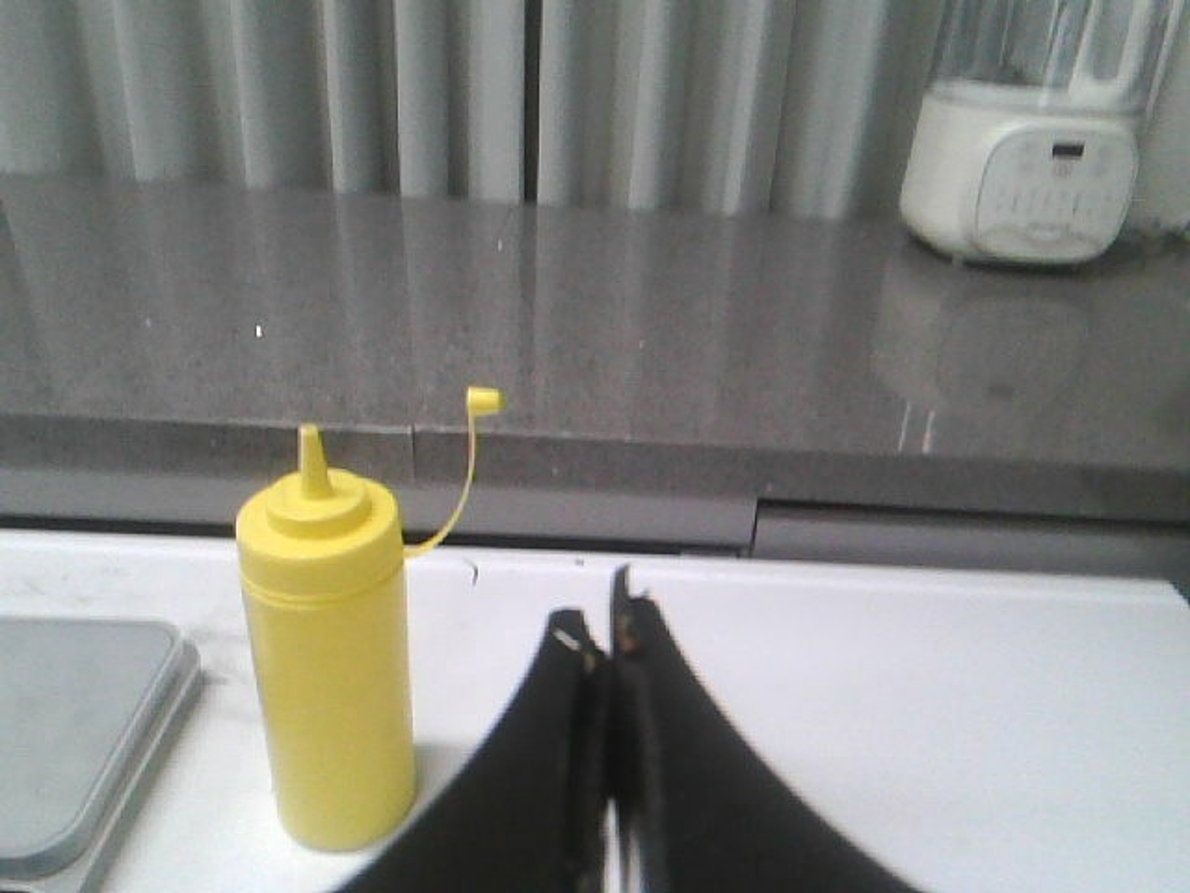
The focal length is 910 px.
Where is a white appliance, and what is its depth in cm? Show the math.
Position in the image: (1038, 93)
Edge pixels: (926, 92), (1137, 146)
Size in the image = √((1137 - 926)² + (146 - 92)²) = 218 px
True size ≈ 21.0 cm
Distance = focal length · true size / size in the image = 910 · 21.0 / 218 = 87.7 cm
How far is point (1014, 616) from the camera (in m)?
0.589
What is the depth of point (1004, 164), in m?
0.889
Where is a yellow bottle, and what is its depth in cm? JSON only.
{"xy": [324, 553], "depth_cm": 33.4}
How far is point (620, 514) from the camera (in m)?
0.617
